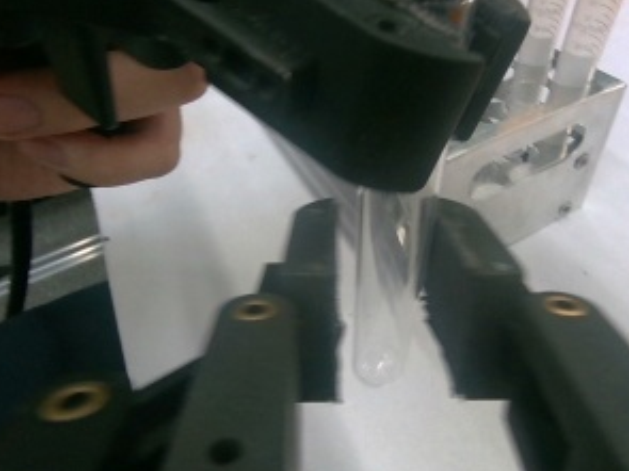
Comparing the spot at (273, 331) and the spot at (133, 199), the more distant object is the spot at (133, 199).
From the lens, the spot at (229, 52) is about 7.3 centimetres away.
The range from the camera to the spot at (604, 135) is 20.5 centimetres.
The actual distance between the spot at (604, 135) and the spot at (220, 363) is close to 21.5 centimetres.
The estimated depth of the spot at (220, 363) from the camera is 6.1 centimetres.
